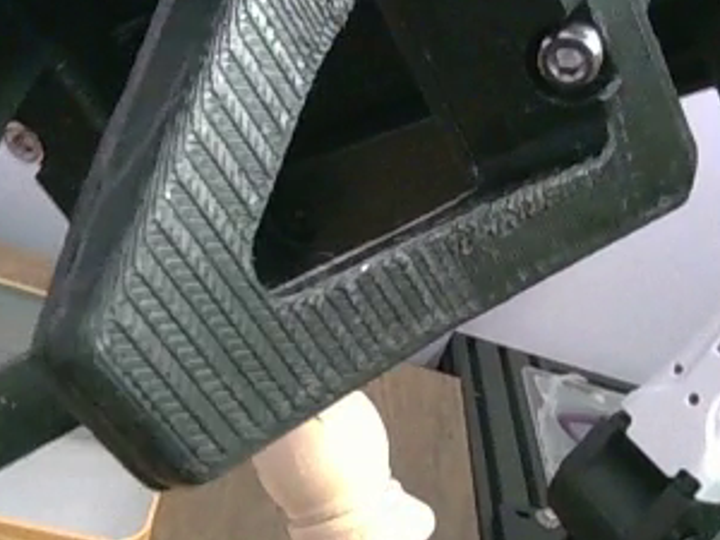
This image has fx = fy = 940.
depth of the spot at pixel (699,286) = 786 millimetres
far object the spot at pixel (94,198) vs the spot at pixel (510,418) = the spot at pixel (510,418)
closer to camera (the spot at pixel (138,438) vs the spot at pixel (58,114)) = the spot at pixel (138,438)
